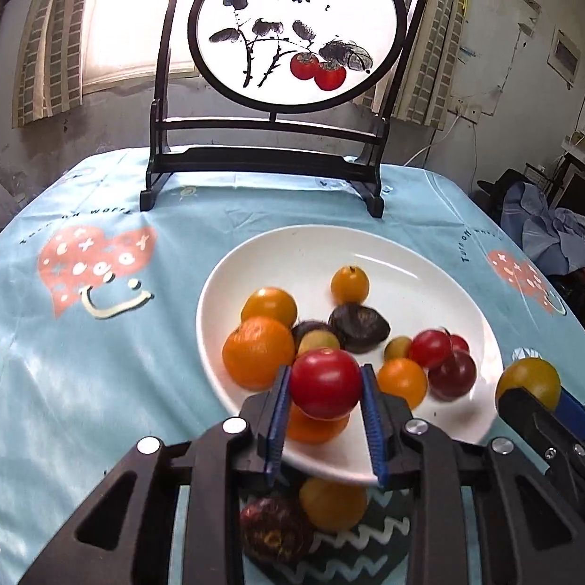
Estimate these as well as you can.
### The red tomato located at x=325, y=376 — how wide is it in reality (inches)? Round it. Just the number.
1

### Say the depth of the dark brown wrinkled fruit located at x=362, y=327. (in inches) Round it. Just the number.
9

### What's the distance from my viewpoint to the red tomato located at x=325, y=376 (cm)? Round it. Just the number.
11

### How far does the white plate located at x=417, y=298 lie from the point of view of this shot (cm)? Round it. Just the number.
30

